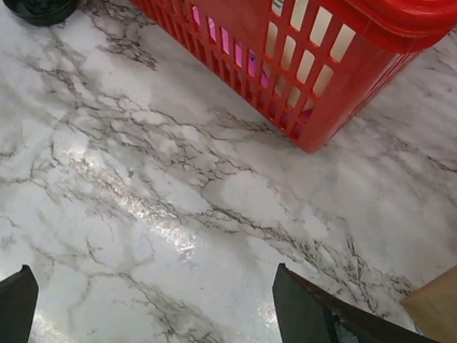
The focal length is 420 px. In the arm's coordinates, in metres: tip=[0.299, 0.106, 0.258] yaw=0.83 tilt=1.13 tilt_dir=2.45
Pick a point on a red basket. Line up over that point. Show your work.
Red basket: pixel (224, 12)
Going straight down, the gripper lands at: (194, 317)
Gap right in the image: about 0.036 m
Gap up in the image: about 0.209 m
Image right, in the arm's axes = (cos(yaw), sin(yaw)) = (cos(0.83), sin(0.83)) = (0.675, 0.738)
Image up, in the arm's axes = (-sin(yaw), cos(yaw)) = (-0.738, 0.675)
Move = gap right * image right + gap up * image up = 0.036 * (0.675, 0.738) + 0.209 * (-0.738, 0.675) = (-0.130, 0.168) m
New position = tip + move = (0.299, 0.106) + (-0.130, 0.168) = (0.169, 0.274) m
Distance to move = sqrt((-0.130)^2 + 0.168^2) = 0.212 m
Lined up already (within 0.02 m)? 0.212 >= 0.02, so no
